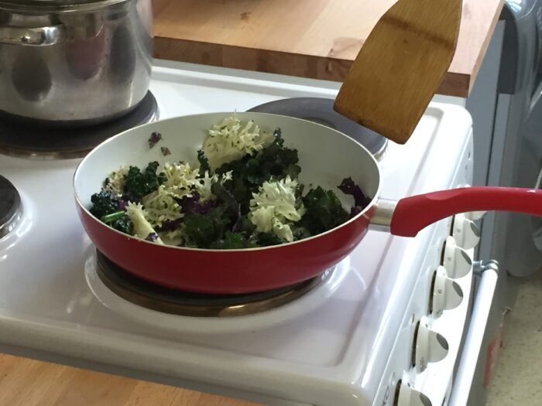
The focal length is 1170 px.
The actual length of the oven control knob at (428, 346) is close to 41 millimeters.
